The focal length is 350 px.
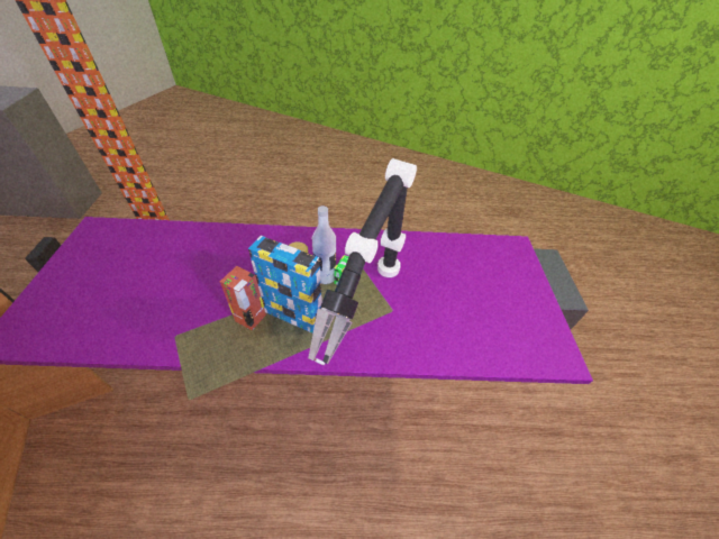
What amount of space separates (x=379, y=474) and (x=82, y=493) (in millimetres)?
1209

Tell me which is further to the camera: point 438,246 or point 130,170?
point 130,170

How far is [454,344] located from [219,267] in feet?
2.794

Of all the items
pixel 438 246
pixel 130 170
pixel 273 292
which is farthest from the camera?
pixel 130 170

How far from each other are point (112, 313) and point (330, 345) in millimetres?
746

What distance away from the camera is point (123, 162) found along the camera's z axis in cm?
178.9

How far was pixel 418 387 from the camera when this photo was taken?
5.795 feet

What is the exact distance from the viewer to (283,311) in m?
1.072

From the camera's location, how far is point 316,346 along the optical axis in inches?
32.57

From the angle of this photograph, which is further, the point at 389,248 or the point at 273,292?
the point at 389,248

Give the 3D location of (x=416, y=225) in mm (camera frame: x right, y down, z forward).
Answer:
(426, -333, 2609)

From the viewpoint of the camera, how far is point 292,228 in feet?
4.620

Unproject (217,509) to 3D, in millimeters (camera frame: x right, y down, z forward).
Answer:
(-569, 961, 1392)

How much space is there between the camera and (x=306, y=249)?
46.35 inches

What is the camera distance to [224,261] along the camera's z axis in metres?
1.273

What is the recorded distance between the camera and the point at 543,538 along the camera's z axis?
1378 millimetres

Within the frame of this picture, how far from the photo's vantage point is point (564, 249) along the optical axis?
8.215ft

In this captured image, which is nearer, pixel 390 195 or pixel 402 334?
pixel 390 195

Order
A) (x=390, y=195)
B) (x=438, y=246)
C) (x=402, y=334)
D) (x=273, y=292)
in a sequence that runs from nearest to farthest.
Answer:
(x=390, y=195)
(x=273, y=292)
(x=402, y=334)
(x=438, y=246)

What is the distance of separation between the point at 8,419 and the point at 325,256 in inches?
64.27

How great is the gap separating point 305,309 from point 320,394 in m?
0.876

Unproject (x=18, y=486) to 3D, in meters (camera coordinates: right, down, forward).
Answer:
(-1.385, 0.883, 1.411)

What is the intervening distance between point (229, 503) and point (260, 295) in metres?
0.967
